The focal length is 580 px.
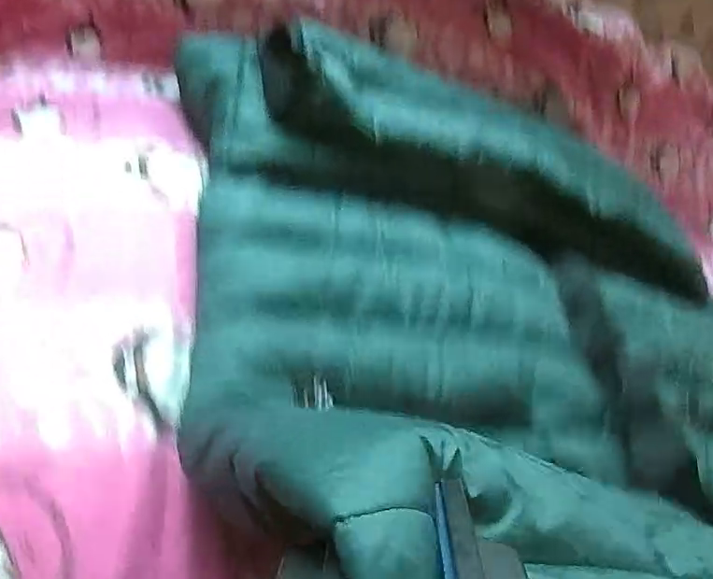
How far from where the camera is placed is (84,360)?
216mm

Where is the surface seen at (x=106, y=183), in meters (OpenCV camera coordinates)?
(-0.139, -0.062, 0.298)

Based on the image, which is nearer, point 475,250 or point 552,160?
point 475,250

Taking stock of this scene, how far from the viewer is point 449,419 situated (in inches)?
9.54

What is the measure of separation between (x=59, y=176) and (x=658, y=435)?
363 mm

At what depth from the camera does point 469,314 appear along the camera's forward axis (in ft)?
0.943

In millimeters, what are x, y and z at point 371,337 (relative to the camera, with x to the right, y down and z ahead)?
(7, 21, 258)

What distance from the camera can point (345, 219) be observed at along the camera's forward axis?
305 mm

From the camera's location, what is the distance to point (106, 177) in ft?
0.993

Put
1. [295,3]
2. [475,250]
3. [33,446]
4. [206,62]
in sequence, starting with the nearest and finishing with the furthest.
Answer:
[33,446], [475,250], [206,62], [295,3]

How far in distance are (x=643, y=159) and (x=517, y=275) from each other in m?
0.427

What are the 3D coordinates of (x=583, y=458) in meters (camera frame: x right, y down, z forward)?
(0.104, 0.076, 0.243)

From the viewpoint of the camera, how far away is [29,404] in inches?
7.74

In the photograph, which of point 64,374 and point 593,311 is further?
point 593,311

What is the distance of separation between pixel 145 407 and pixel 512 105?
0.497 metres

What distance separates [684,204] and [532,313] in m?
0.496

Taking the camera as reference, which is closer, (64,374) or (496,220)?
(64,374)

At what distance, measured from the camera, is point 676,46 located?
0.619 meters

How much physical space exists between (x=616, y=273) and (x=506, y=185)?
0.125 metres

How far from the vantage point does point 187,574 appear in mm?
185

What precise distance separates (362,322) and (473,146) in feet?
0.492

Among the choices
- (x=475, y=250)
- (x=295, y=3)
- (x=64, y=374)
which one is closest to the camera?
(x=64, y=374)

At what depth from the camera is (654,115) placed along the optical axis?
24.37 inches
